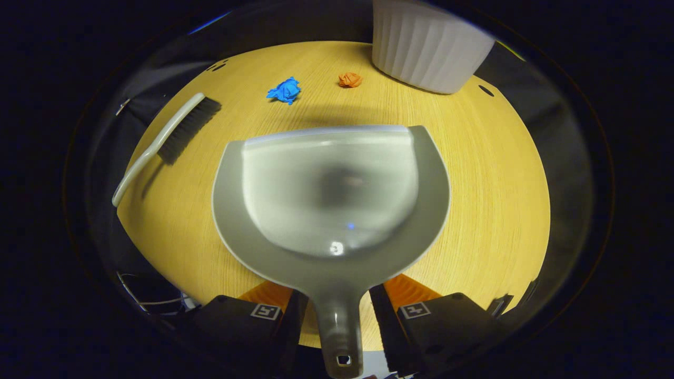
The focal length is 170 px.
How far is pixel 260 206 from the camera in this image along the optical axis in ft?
0.502

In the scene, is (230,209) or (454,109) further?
(454,109)

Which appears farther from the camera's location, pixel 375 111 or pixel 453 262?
pixel 375 111

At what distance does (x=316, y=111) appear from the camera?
18.9cm

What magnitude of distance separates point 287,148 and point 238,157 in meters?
0.056

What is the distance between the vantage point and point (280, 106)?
193 mm

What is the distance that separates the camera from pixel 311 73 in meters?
0.215

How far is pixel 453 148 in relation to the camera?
0.176m

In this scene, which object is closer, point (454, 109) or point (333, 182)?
point (333, 182)

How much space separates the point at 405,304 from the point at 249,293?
0.101 meters

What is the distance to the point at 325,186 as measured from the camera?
15.5 centimetres

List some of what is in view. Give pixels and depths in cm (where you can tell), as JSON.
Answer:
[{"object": "bin", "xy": [427, 48]}, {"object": "white broom", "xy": [164, 142]}, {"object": "grey plastic dustpan", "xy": [333, 206], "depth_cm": 15.2}]

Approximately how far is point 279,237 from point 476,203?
228mm

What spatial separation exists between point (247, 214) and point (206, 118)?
0.207 metres

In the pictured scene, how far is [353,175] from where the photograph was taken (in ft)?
0.509

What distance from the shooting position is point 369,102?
0.194 metres

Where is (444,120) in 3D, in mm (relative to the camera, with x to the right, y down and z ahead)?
(155, -121, 188)

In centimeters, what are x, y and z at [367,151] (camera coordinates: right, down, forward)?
(2.8, -4.6, 15.6)
